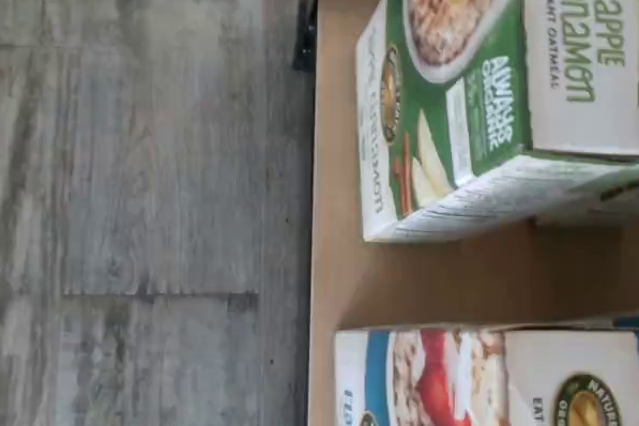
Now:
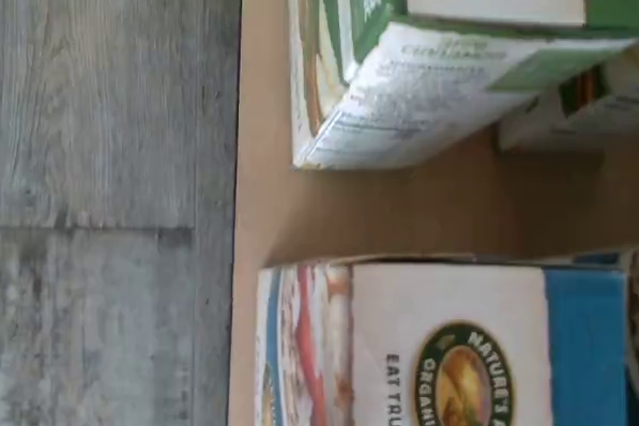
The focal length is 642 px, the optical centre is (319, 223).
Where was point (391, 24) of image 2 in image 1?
[519, 155]
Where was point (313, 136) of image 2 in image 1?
[398, 219]
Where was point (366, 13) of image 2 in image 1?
[492, 144]
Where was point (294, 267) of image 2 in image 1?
[415, 331]
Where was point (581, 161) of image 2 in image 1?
[606, 236]
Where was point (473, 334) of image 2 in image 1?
[591, 382]
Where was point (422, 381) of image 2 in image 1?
[559, 417]
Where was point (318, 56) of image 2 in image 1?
[416, 159]
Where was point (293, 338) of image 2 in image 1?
[413, 390]
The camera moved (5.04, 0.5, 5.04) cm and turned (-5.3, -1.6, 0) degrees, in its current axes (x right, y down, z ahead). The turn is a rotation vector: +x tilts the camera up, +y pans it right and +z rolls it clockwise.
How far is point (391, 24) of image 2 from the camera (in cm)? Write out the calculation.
Same point in image 1: (519, 155)
Lens distortion: small
Without the rotation = (519, 155) rotated by (5.3, 1.6, 0) degrees = (542, 93)
Shift in x = 542 − 391 = 151 px
Pixels from centre = 542 − 319 = 223 px
Depth = (focal length × move right − pixels from centre × move ahead) ÷ shift = (642 × 5.04 − 223 × 5.04) ÷ 151 = (3235.68 − 1123.92) ÷ 151 = 2111.76 ÷ 151 = 14.0 cm
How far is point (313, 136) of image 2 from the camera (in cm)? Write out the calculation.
Same point in image 1: (398, 219)
Lens distortion: small
Without the rotation = (398, 219) rotated by (5.3, 1.6, 0) degrees = (417, 159)
Shift in x = 417 − 313 = 104 px
Pixels from centre = 417 − 319 = 98 px
Depth = (focal length × move right − pixels from centre × move ahead) ÷ shift = (642 × 5.04 − 98 × 5.04) ÷ 104 = (3235.68 − 493.92) ÷ 104 = 2741.76 ÷ 104 = 26.4 cm
